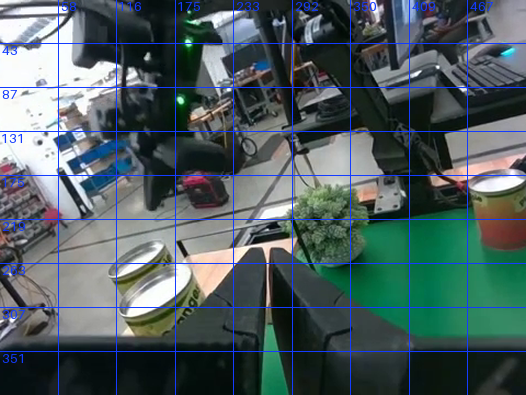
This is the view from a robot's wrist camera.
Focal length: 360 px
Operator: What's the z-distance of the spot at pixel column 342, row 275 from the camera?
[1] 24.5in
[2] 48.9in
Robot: 1
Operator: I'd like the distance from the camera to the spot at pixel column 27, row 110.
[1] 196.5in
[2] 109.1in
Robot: 1
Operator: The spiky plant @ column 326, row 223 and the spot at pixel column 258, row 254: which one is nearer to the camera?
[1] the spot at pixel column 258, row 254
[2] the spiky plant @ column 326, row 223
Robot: 1
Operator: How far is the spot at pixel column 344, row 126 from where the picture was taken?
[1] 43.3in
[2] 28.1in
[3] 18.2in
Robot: 1
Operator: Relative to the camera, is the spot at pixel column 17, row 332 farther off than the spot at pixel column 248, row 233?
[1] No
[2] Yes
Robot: 2
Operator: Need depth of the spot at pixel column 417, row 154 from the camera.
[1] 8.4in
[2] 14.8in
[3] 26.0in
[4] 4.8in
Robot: 3
